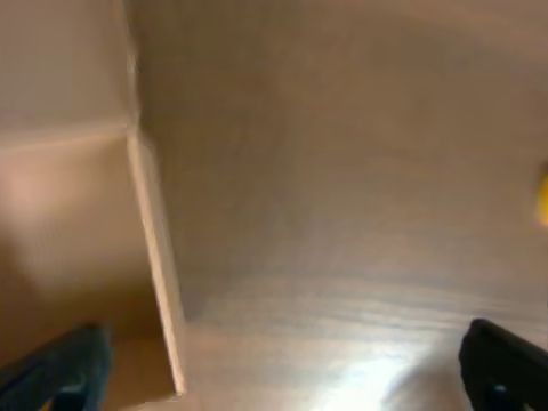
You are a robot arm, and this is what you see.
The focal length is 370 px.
<question>State the lateral offset of the box at (48, 249) with respect to the gripper tips. Answer in centimetres.</question>
<answer>left: 16.5cm</answer>
<question>Along the line the hand is pointing, how far ahead of the fingertips does the box at (48, 249) lie? Answer in centimetres.</question>
<answer>13.9cm</answer>
